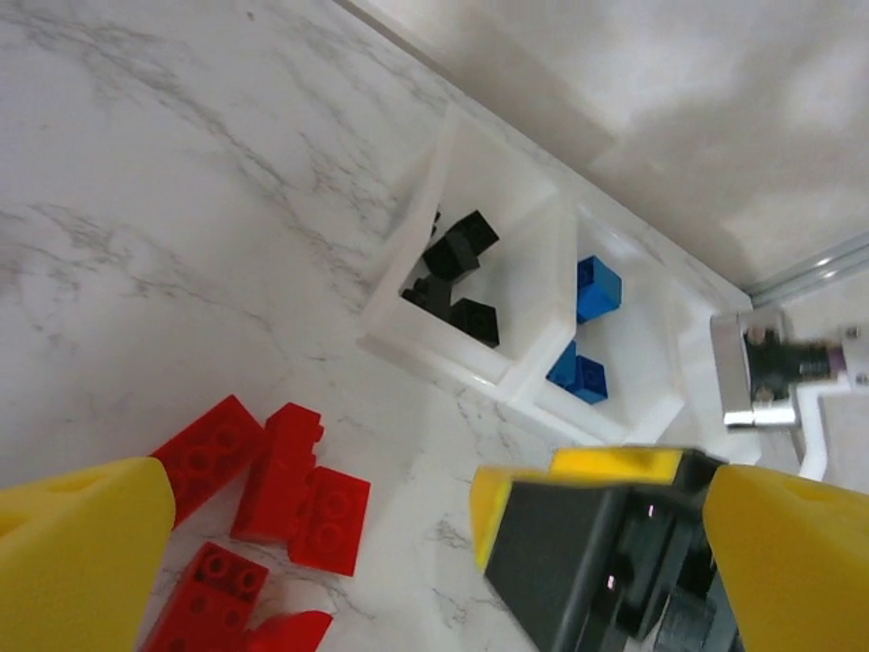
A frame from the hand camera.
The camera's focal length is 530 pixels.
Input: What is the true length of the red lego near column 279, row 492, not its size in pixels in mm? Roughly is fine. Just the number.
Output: 65
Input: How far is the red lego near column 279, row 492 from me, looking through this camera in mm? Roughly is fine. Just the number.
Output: 248
